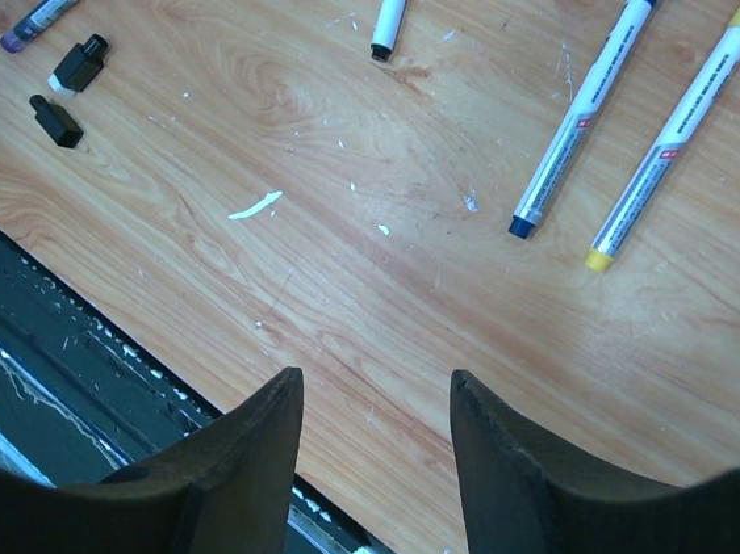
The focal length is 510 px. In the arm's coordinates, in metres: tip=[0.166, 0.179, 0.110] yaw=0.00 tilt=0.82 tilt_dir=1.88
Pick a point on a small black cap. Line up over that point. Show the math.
Small black cap: at (519, 229)
Going straight down, the gripper lands at: (431, 332)
Gap right in the picture ≈ 0.040 m
Gap up in the picture ≈ 0.048 m
Picture right, in the arm's axes = (cos(yaw), sin(yaw)) = (cos(0.00), sin(0.00)) = (1.000, 0.000)
Picture up, in the arm's axes = (-sin(yaw), cos(yaw)) = (0.000, 1.000)
Move = gap right × picture right + gap up × picture up = 0.040 × (1.000, 0.000) + 0.048 × (0.000, 1.000) = (0.040, 0.048) m
Goal = tip + move = (0.166, 0.179) + (0.040, 0.048) = (0.206, 0.227) m
Distance to move = √(0.040² + 0.048²) = 0.062 m
Lined up already (within 0.02 m)? 0.062 ≥ 0.02, so no
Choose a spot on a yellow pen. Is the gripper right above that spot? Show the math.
Yellow pen: at (674, 138)
Going straight down, the gripper lands at: (431, 332)
Gap right in the picture ≈ 0.097 m
Gap up in the picture ≈ 0.081 m
Picture right, in the arm's axes = (cos(yaw), sin(yaw)) = (cos(0.00), sin(0.00)) = (1.000, 0.000)
Picture up, in the arm's axes = (-sin(yaw), cos(yaw)) = (0.000, 1.000)
Move = gap right × picture right + gap up × picture up = 0.097 × (1.000, 0.000) + 0.081 × (0.000, 1.000) = (0.097, 0.081) m
Goal = tip + move = (0.166, 0.179) + (0.097, 0.081) = (0.263, 0.260) m
Distance to move = √(0.097² + 0.081²) = 0.126 m
Lined up (within 0.02 m)? 0.126 ≥ 0.02, so no
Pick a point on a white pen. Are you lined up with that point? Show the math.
White pen: at (598, 82)
Going straight down, the gripper lands at: (431, 332)
Gap right in the picture ≈ 0.069 m
Gap up in the picture ≈ 0.105 m
Picture right, in the arm's axes = (cos(yaw), sin(yaw)) = (cos(0.00), sin(0.00)) = (1.000, 0.000)
Picture up, in the arm's axes = (-sin(yaw), cos(yaw)) = (0.000, 1.000)
Move = gap right × picture right + gap up × picture up = 0.069 × (1.000, 0.000) + 0.105 × (0.000, 1.000) = (0.069, 0.105) m
Goal = tip + move = (0.166, 0.179) + (0.069, 0.105) = (0.235, 0.284) m
Distance to move = √(0.069² + 0.105²) = 0.126 m
Lined up (within 0.02 m)? 0.126 ≥ 0.02, so no
